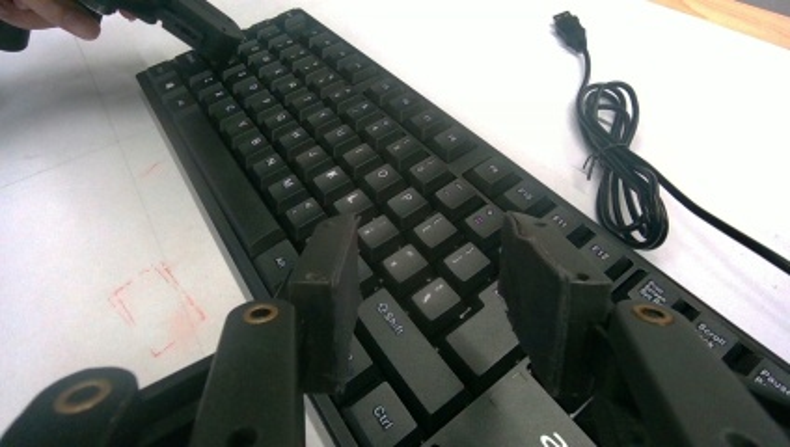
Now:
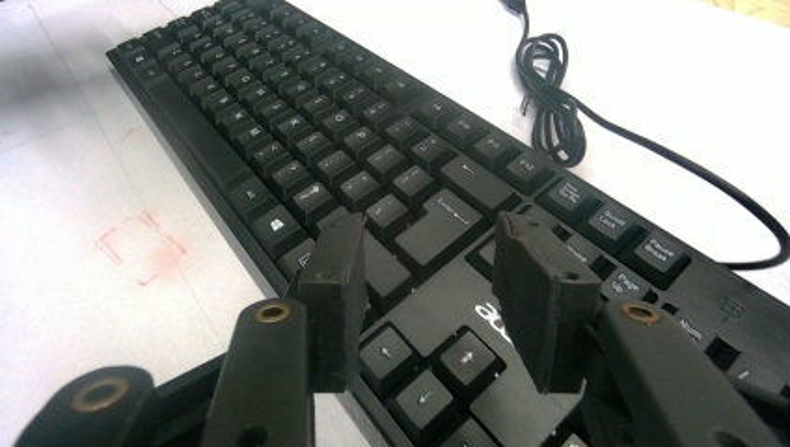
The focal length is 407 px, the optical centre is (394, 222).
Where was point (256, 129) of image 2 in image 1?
[289, 180]
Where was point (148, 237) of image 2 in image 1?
[165, 295]
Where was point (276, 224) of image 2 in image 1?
hidden
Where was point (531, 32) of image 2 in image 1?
[593, 77]
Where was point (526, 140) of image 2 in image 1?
[588, 209]
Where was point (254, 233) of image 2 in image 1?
hidden
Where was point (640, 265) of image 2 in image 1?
hidden
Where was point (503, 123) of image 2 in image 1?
[560, 184]
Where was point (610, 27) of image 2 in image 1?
[680, 73]
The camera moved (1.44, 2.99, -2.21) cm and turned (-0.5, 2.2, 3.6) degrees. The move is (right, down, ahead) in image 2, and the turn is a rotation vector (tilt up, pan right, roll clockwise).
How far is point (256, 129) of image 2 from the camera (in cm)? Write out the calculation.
Match in image 1: (289, 180)
Lens distortion: small
With the camera's turn undone = (289, 180) rotated by (0.5, -2.2, -3.6) degrees = (269, 183)
Shift in y = 183 - 129 = 54 px
Pixels from centre = 183 - 222 = -39 px
Depth = (focal length * move down - pixels from centre * move ahead) / shift = (407 * 2.99 - (-39) * (-2.21)) / 54 = (1216.93 - 86.19) / 54 = 1130.74 / 54 = 20.9 cm
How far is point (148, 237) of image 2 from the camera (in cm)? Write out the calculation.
Match in image 1: (165, 295)
Lens distortion: small
With the camera's turn undone = (165, 295) rotated by (0.5, -2.2, -3.6) degrees = (149, 308)
Shift in y = 308 - 237 = 71 px
Pixels from centre = 308 - 222 = 86 px
Depth = (focal length * move down - pixels from centre * move ahead) / shift = (407 * 2.99 - 86 * (-2.21)) / 71 = (1216.93 - (-190.06)) / 71 = 1406.99 / 71 = 19.8 cm
